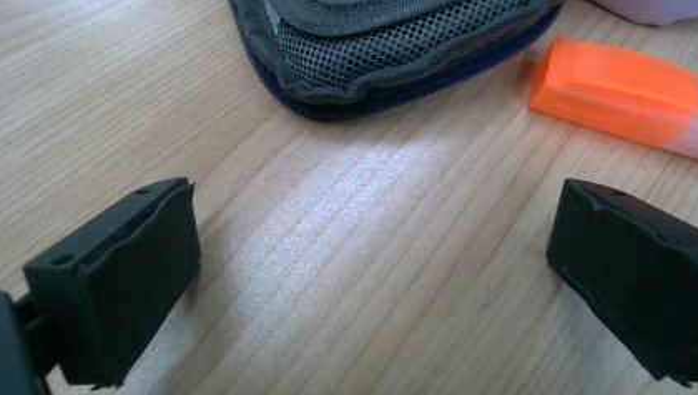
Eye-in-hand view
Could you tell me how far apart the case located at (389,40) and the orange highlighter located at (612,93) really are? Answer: approx 6.5 cm
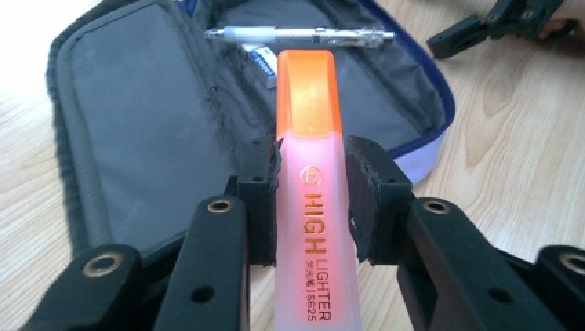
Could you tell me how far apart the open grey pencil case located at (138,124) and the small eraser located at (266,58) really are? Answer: approx 10.2 cm
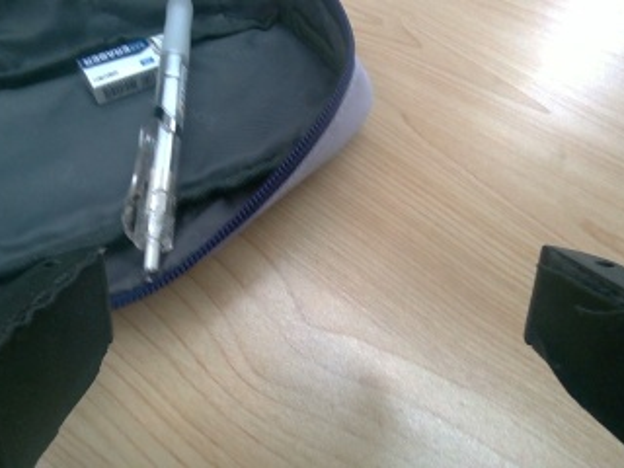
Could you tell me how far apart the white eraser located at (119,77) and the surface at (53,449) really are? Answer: approx 14.0 cm
